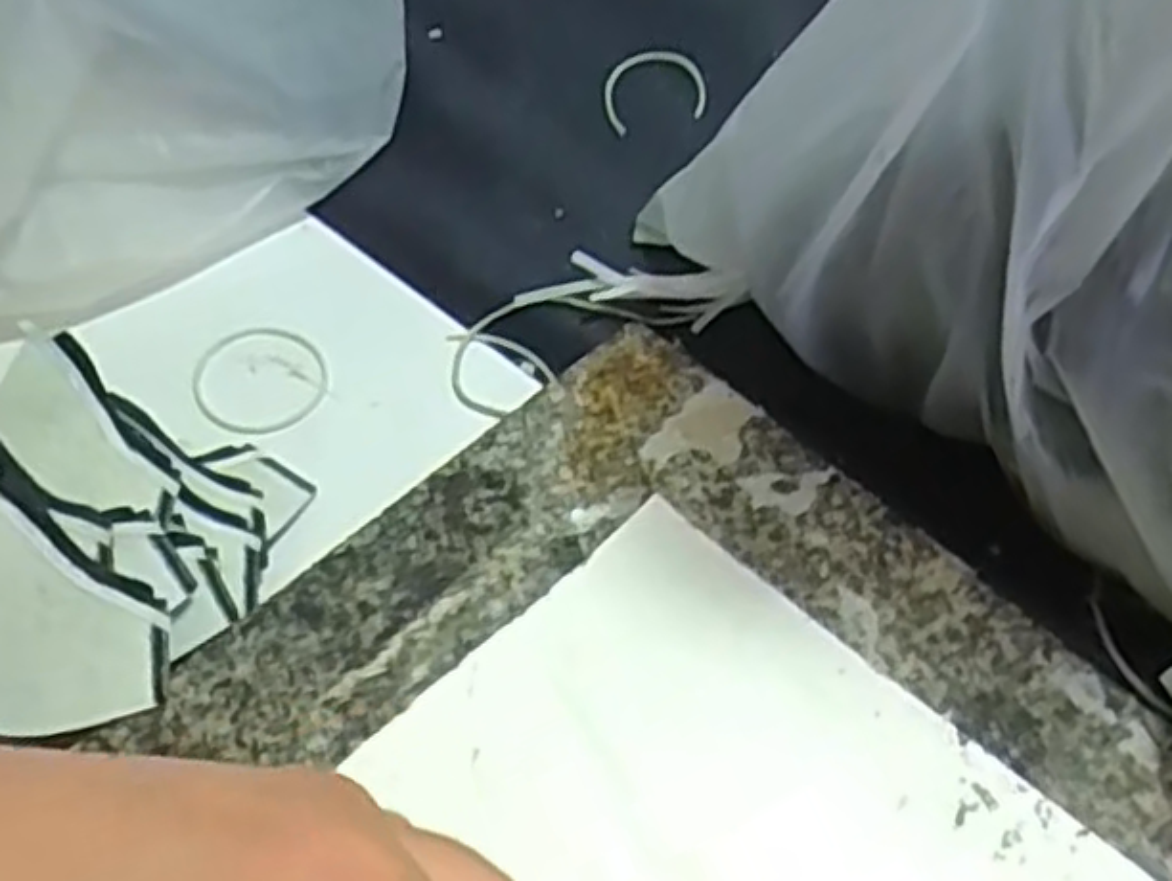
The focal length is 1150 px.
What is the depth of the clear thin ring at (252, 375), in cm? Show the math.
Edges: (192, 381), (329, 381)
True size ≈ 5.0 cm
Size in the image = 329 - 192 = 137 px
Distance from the camera = focal length * true size / size in the image = 1150 * 5.0 / 137 = 42.0 cm
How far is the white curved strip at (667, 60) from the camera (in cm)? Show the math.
Edges: (601, 93), (707, 93)
True size ≈ 4.8 cm
Size in the image = 707 - 601 = 106 px
Distance from the camera = focal length * true size / size in the image = 1150 * 4.8 / 106 = 52.1 cm
